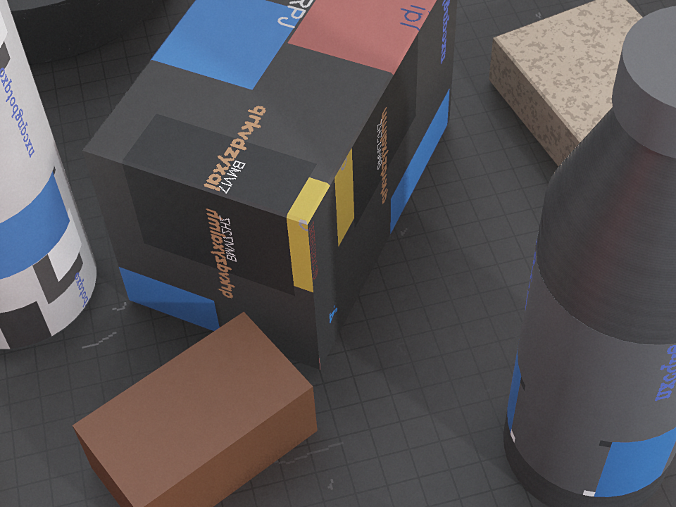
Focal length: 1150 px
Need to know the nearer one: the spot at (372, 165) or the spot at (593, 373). spot at (593, 373)
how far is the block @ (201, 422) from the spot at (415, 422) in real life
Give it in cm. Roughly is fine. 7
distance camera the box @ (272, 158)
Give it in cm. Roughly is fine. 32
